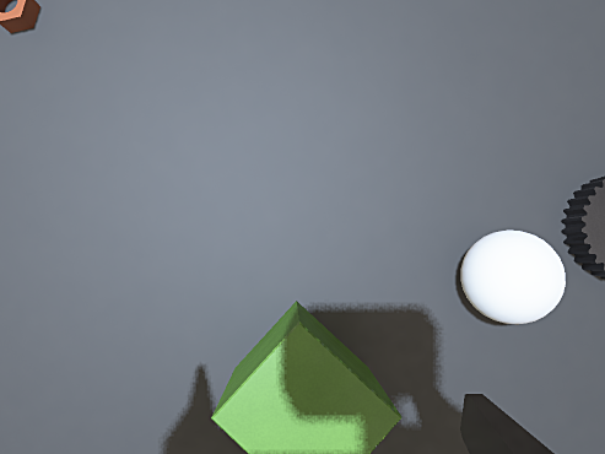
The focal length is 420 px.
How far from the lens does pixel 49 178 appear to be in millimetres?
199

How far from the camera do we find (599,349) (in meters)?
0.20

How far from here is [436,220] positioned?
203 millimetres

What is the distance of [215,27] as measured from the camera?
206 millimetres

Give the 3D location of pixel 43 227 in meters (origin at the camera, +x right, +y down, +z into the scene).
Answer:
(-0.121, 0.000, 0.197)

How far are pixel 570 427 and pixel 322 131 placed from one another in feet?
0.59

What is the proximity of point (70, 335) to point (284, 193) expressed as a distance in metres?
0.12

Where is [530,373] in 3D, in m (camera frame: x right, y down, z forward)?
(0.107, 0.069, 0.200)

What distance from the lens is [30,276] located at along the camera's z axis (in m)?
0.20

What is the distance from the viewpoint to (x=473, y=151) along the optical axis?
206 mm

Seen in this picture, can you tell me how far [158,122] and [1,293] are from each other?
4.25 inches

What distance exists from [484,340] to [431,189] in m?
0.07

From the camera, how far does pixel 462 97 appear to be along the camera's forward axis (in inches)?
8.15

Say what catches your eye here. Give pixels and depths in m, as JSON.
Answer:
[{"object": "nut", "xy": [16, 17], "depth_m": 0.193}, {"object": "ball", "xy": [513, 276], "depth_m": 0.164}, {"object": "block", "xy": [304, 398], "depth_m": 0.136}]

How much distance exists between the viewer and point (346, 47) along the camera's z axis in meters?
0.21
